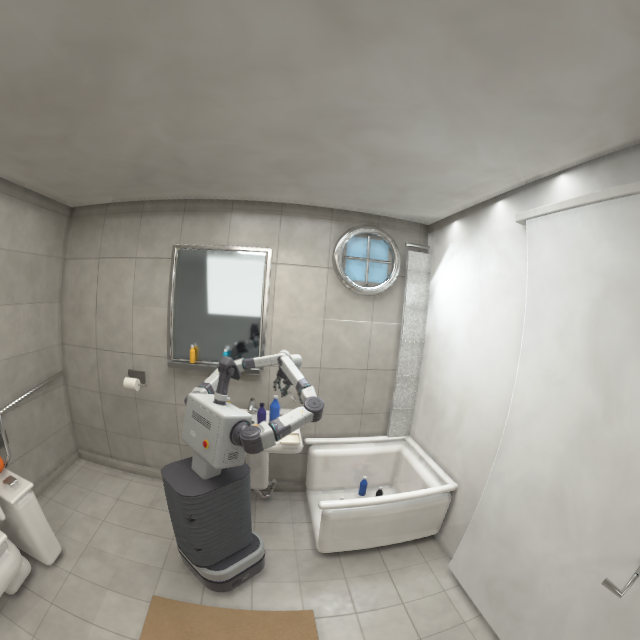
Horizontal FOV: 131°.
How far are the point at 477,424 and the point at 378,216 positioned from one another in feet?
5.757

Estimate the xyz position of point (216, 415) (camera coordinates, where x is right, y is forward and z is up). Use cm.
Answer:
(-45.9, 114.0, -42.4)

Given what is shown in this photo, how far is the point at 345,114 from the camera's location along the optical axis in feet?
2.964

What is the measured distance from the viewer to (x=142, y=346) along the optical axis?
6.558 ft

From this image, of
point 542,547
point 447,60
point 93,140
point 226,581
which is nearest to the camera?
point 447,60

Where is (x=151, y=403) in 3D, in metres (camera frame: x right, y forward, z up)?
(-1.451, 2.044, -0.719)

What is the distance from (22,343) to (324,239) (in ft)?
8.752

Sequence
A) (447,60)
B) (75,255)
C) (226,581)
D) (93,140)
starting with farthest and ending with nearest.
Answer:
(75,255) → (226,581) → (93,140) → (447,60)

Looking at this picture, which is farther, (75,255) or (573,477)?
(75,255)

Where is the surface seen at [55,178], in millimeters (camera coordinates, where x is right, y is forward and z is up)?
(-1834, 1142, 981)

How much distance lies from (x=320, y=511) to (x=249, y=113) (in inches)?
101.26

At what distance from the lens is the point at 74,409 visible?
1912 mm

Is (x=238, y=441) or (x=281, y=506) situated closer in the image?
(x=238, y=441)

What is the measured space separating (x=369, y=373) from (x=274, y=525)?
148.8 centimetres

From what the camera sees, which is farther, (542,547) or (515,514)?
(515,514)

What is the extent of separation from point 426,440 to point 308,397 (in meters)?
1.331

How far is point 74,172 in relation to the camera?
3.768ft

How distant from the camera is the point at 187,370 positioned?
2075 millimetres

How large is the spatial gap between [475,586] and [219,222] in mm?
3111

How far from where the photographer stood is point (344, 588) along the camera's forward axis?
118.1cm

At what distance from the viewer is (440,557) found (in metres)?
1.385

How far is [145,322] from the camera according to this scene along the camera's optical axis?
1989 millimetres

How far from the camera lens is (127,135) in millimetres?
926
